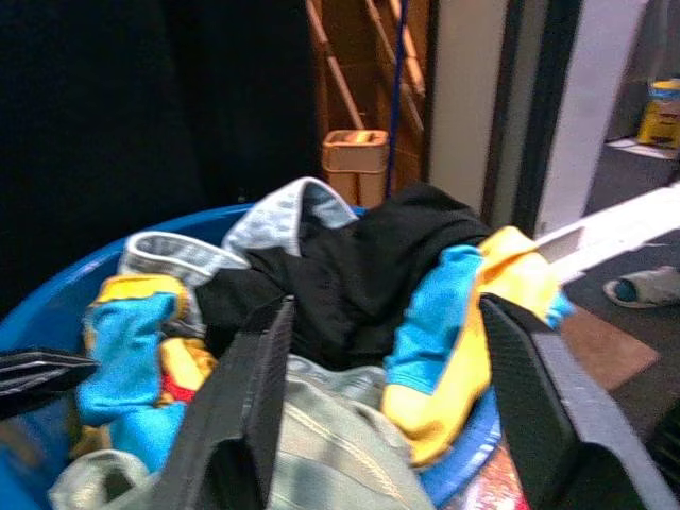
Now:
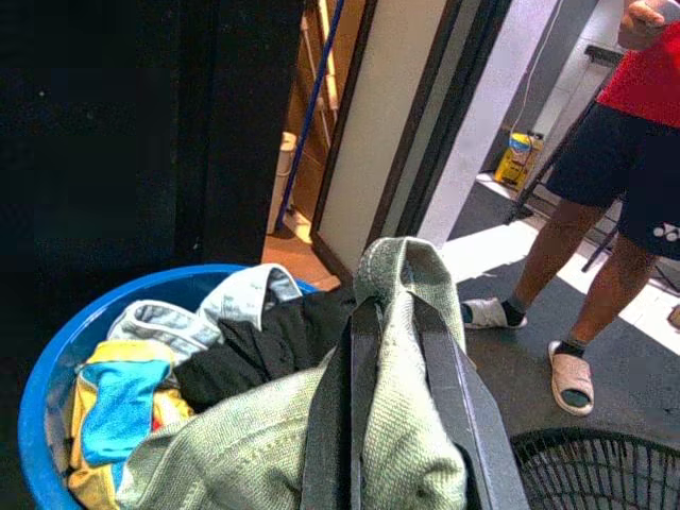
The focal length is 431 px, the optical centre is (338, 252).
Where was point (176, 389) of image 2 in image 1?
[199, 338]
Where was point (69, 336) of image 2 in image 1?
[71, 277]
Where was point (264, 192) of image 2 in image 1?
[305, 120]
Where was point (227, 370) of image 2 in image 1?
[248, 300]
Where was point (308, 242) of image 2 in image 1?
hidden
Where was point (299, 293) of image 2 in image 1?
[352, 216]
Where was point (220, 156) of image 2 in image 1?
[237, 72]
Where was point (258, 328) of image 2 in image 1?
[294, 254]
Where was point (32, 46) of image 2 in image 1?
out of view
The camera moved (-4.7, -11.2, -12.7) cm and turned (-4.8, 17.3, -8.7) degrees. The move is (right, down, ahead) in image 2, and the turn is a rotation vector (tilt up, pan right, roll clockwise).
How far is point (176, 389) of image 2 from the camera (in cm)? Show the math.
In image 1: (199, 338)
Lens distortion: small
Without the rotation = (199, 338) rotated by (4.8, -17.3, 8.7) degrees = (26, 276)
Parallax in x = 26 − 176 = -150 px
Pixels from centre = 26 − 338 = -312 px
Depth = (focal length × move right − pixels from centre × move ahead) / parallax = (431 × (-4.7) − (-312) × (-12.7)) / (-150) = (-2025.7 − 3962.4) / (-150) = -5988.1 / (-150) = 39.9 cm
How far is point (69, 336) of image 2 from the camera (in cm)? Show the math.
In image 1: (71, 277)
Lens distortion: small
Without the rotation = (71, 277) rotated by (4.8, -17.3, 8.7) degrees = (-158, 178)
Parallax in x = -158 − 69 = -227 px
Pixels from centre = -158 − 338 = -496 px
Depth = (focal length × move right − pixels from centre × move ahead) / parallax = (431 × (-4.7) − (-496) × (-12.7)) / (-227) = (-2025.7 − 6299.2) / (-227) = -8324.9 / (-227) = 36.7 cm
